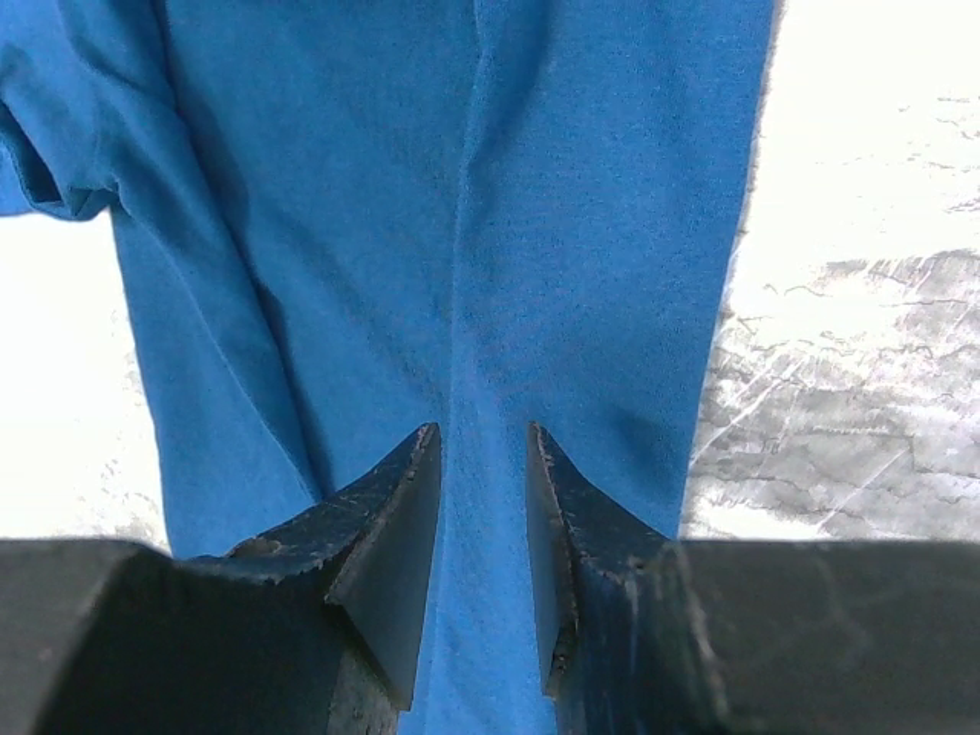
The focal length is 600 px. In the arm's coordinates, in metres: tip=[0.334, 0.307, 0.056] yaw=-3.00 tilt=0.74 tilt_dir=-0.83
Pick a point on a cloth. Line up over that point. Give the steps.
Cloth: at (400, 215)
Spot straight below the gripper: (537, 398)
Gap right in the image: about -0.049 m
Gap up in the image: about 0.051 m
Image right, in the arm's axes = (cos(yaw), sin(yaw)) = (cos(-3.00), sin(-3.00)) = (-0.990, -0.141)
Image up, in the arm's axes = (-sin(yaw), cos(yaw)) = (0.141, -0.990)
Move = gap right * image right + gap up * image up = -0.049 * (-0.990, -0.141) + 0.051 * (0.141, -0.990) = (0.056, -0.044) m
Target = tip + move = (0.334, 0.307) + (0.056, -0.044) = (0.390, 0.263) m
Distance to move = sqrt(0.056^2 + (-0.044)^2) = 0.071 m
Lined up already (within 0.02 m)? 0.071 >= 0.02, so no
